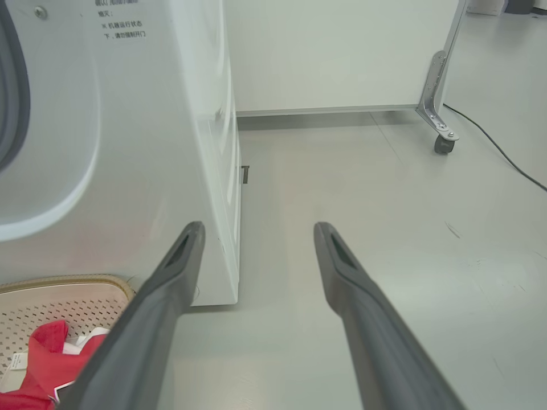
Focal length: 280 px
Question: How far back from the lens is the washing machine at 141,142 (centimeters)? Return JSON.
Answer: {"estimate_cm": 21}

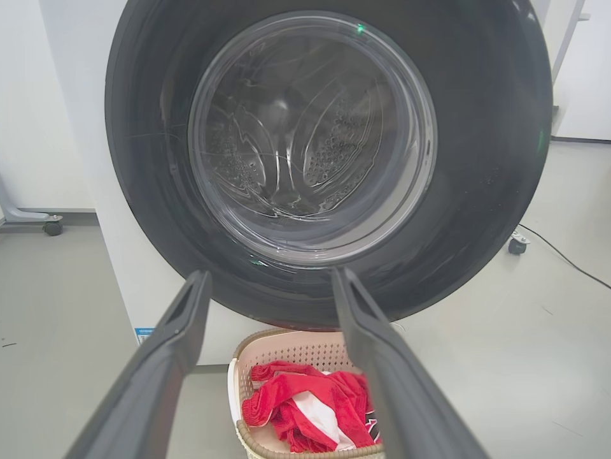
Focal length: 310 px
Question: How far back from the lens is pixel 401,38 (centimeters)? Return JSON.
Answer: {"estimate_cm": 34}

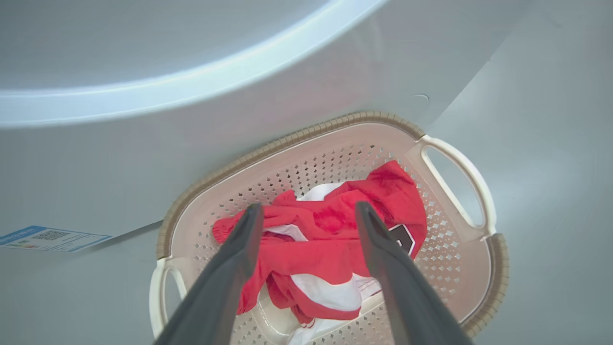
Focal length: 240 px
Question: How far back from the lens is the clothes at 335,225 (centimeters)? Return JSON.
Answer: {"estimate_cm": 24}

